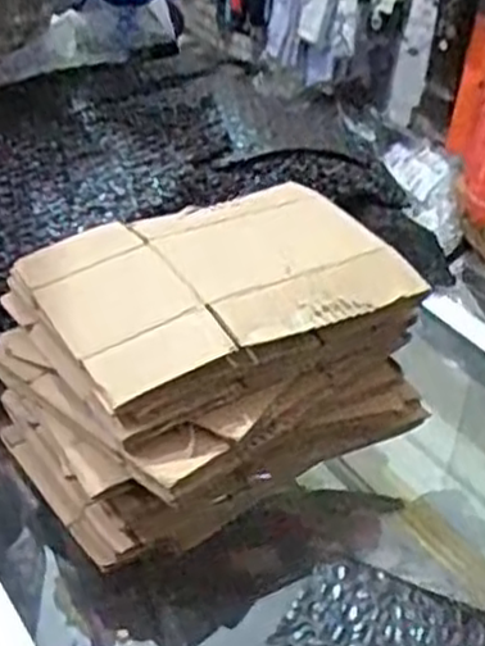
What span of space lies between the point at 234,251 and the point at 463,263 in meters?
1.913

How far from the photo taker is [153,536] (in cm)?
48.3

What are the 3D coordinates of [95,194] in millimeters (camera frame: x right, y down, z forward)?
(-105, -90, 655)

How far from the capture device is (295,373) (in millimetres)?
498

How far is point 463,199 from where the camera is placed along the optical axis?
2.331m

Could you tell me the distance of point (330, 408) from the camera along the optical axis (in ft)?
1.698

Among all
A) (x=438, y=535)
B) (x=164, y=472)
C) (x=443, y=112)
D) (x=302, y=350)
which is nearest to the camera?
(x=164, y=472)

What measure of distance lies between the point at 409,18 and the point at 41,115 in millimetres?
1892

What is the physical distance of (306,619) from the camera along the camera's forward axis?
357 mm

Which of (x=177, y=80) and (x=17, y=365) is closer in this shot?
(x=17, y=365)

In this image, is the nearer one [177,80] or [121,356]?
[121,356]

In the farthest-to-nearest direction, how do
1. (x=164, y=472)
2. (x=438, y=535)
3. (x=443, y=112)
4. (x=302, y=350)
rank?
(x=443, y=112)
(x=438, y=535)
(x=302, y=350)
(x=164, y=472)

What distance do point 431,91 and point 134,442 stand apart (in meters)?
2.209

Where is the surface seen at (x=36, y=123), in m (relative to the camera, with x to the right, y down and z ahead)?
(-0.162, -0.154, 0.729)

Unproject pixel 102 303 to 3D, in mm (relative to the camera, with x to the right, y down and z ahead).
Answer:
(-80, -10, 516)

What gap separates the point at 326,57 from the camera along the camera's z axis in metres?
2.725

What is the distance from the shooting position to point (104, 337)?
49.2 centimetres

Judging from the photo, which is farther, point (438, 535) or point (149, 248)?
point (438, 535)

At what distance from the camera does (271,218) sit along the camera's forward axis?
58.4cm

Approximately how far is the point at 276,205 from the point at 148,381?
0.191 metres

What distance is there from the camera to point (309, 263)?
53.4 centimetres

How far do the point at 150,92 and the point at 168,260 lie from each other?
28.9 cm

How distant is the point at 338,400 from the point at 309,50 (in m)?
2.403
